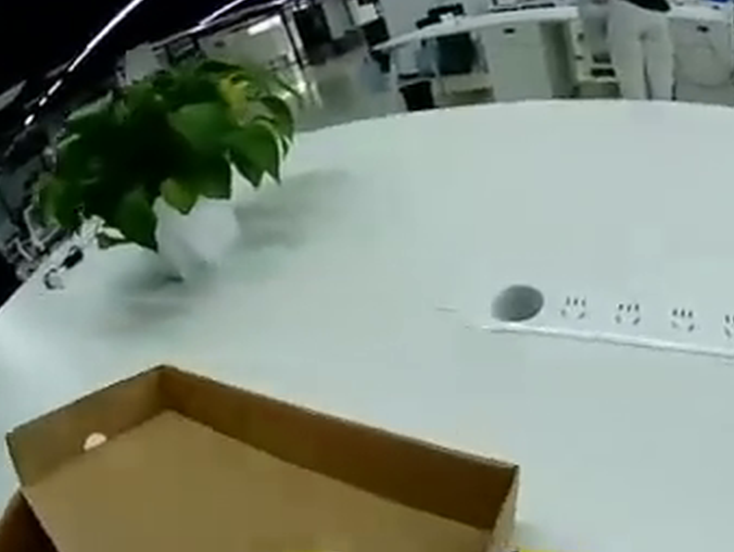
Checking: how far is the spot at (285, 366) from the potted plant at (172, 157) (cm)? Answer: 29.3 centimetres.
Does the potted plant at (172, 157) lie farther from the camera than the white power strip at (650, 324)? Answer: Yes.
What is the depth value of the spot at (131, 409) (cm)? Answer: 32.2 centimetres.
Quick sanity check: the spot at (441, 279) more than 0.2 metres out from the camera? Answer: Yes.
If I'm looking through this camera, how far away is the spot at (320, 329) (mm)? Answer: 406 millimetres.
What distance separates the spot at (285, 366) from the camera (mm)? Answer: 381 millimetres.
